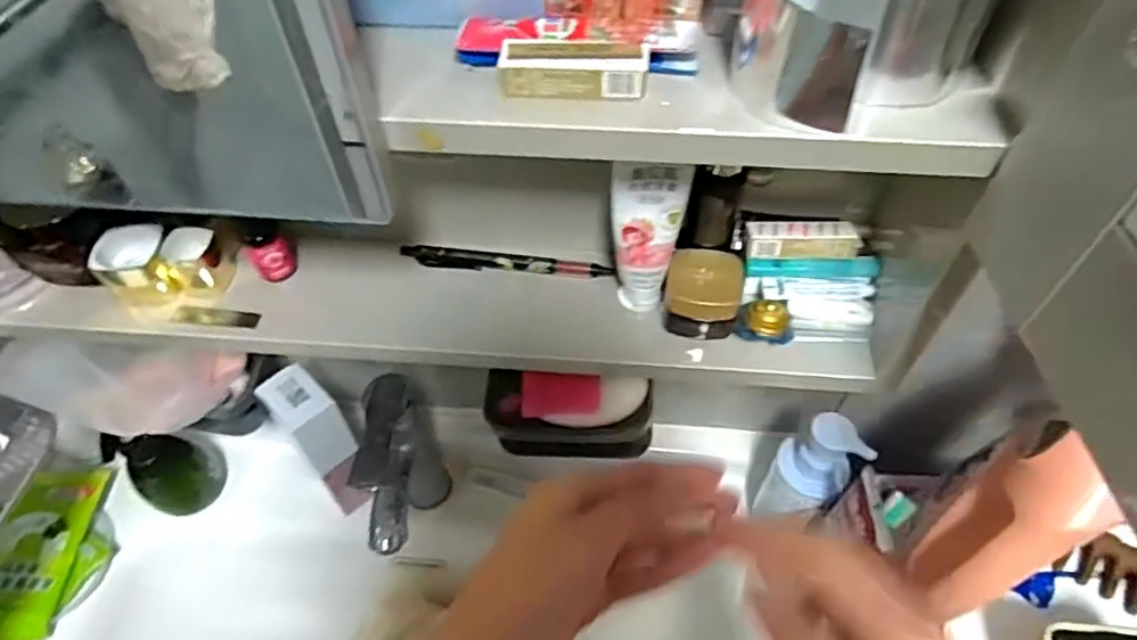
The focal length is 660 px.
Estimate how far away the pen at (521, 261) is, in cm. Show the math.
Edges: (400, 253), (614, 274)
Actual span parallel to the image plane: about 14.2 cm
Span in pixels = sqrt((614 - 400)^2 + (274 - 253)^2) = 215 px
Distance from the camera = focal length * actual span / span in pixels = 660 * 14.2 / 215 = 43.6 cm
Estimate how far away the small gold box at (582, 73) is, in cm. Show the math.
Edges: (497, 68), (648, 71)
Actual span parallel to the image plane: about 6.4 cm
Span in pixels = sqrt((648 - 497)^2 + (71 - 68)^2) = 151 px
Distance from the camera = focal length * actual span / span in pixels = 660 * 6.4 / 151 = 28.0 cm
